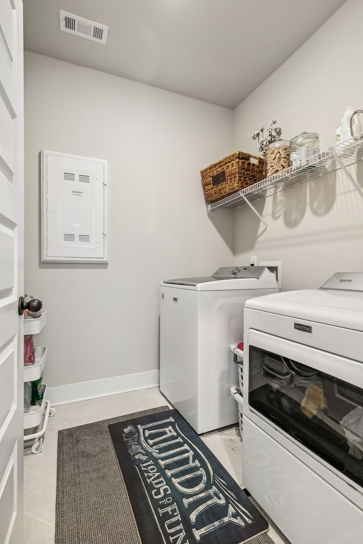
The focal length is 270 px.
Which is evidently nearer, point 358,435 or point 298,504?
point 358,435

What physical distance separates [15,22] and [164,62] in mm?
1494

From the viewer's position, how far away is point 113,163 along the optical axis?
2.24 meters

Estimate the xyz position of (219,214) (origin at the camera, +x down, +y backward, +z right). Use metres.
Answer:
(-0.56, -2.65, 0.37)

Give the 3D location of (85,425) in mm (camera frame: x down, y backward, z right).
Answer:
(1015, -1814, -632)

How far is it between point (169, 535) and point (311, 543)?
0.52 m

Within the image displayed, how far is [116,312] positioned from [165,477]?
4.01 feet

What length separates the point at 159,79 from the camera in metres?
2.27

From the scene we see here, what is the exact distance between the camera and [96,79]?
2.17 m

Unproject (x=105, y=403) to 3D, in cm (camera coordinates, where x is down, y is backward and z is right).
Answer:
(101, -210, -59)

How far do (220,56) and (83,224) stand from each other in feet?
5.30

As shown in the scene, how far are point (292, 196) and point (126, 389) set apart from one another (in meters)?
2.01

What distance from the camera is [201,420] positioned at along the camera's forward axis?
5.50 feet

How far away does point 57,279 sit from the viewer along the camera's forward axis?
2068mm

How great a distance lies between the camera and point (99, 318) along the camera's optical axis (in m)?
2.20

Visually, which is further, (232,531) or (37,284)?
(37,284)

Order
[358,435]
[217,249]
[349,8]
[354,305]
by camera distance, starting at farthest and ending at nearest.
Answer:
1. [217,249]
2. [349,8]
3. [354,305]
4. [358,435]

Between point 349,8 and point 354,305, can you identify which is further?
point 349,8

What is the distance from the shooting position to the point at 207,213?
8.52ft

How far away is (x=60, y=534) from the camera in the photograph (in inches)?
42.1

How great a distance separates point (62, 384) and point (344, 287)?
2.03 meters

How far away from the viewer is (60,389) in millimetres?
2082

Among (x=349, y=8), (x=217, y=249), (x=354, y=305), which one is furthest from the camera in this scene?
(x=217, y=249)
